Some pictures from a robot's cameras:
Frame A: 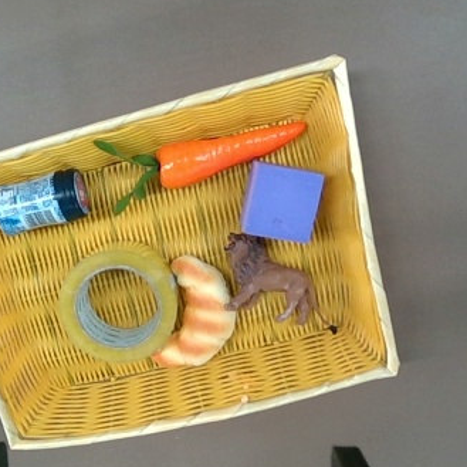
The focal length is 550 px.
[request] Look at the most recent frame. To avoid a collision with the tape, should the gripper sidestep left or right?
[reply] right
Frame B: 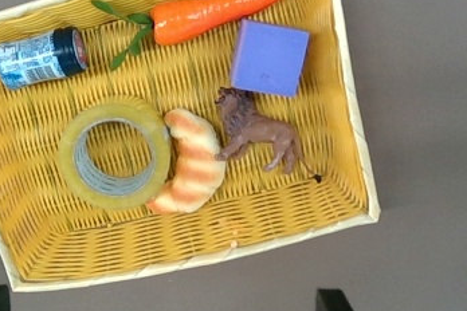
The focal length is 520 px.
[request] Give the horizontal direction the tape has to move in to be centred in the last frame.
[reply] right
